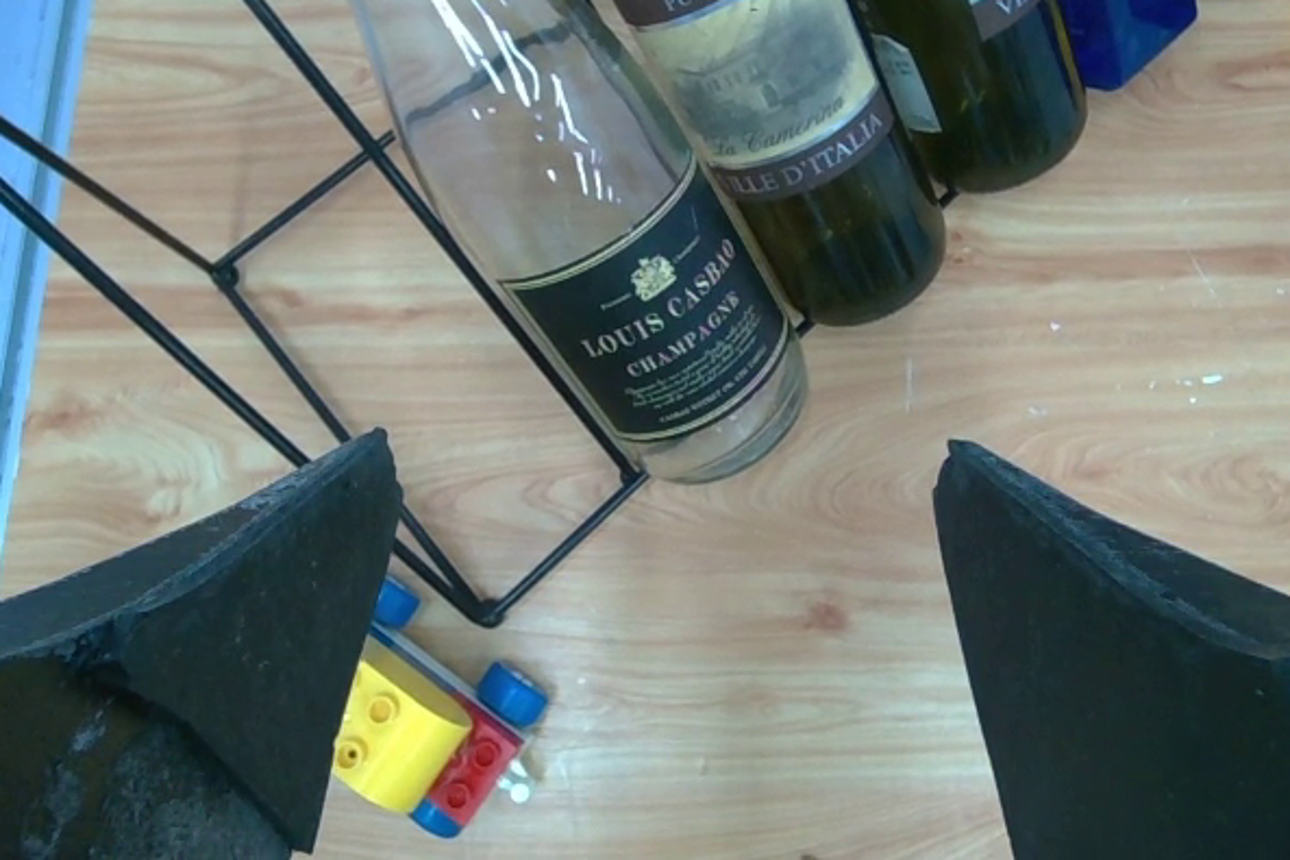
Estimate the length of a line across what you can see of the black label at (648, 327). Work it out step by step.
Actual size ≈ 7.2 cm
Opposite edges: (573, 374), (754, 262)
Apparent size = √((754 − 573)² + (374 − 262)²) = 213 px
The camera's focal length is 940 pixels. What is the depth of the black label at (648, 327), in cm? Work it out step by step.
Distance = focal length × actual size / apparent size = 940 × 7.2 / 213 = 31.8 cm
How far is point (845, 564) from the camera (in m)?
0.388
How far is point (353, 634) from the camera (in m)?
0.129
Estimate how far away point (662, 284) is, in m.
0.297
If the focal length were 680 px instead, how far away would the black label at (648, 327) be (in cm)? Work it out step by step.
Distance = focal length × actual size / apparent size = 680 × 7.2 / 213 = 23.0 cm
